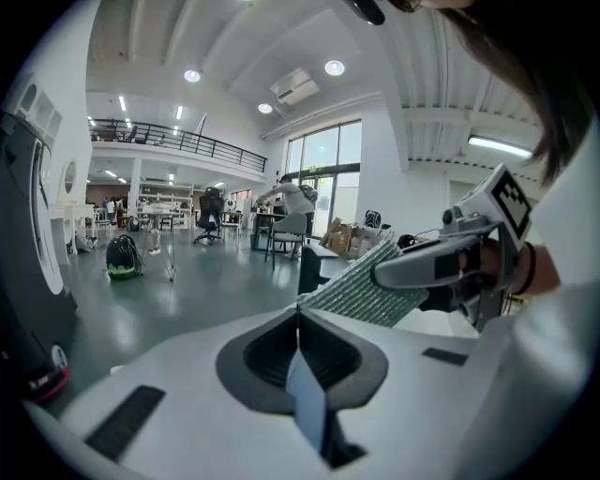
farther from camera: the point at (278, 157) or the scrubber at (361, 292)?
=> The point at (278, 157)
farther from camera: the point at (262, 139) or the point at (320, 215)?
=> The point at (262, 139)
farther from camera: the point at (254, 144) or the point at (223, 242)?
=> The point at (254, 144)
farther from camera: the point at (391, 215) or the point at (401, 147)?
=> The point at (391, 215)
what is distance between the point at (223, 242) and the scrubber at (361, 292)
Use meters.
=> ~3.38 m
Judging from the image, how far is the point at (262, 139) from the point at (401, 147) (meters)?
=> ~6.53 m
